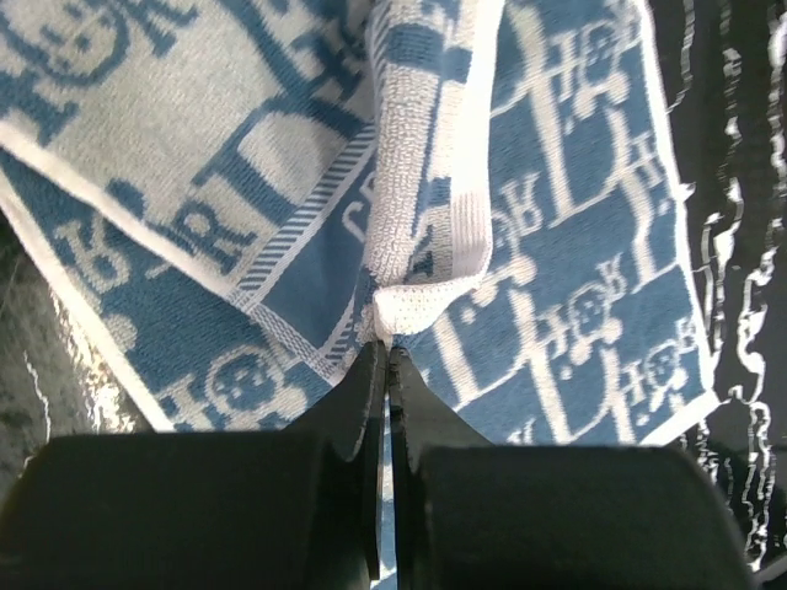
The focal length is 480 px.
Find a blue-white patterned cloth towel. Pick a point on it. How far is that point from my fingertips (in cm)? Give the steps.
Where the fingertips would meet: pixel (389, 361), depth ≈ 14.9 cm
Blue-white patterned cloth towel: pixel (252, 187), depth ≈ 16.4 cm
Ahead = object depth - fingertip depth = 16.4 - 14.9 = 1.5 cm
Right of the fingertips ≈ -4.7 cm
Down from the fingertips ≈ -5.8 cm
Straight-line distance = √(ahead² + right² + down²) = √(1.5² + (-4.7)² + (-5.8)²) = 7.6 cm
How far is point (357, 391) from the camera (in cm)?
10.2
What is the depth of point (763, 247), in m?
0.28
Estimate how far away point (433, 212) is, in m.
0.14
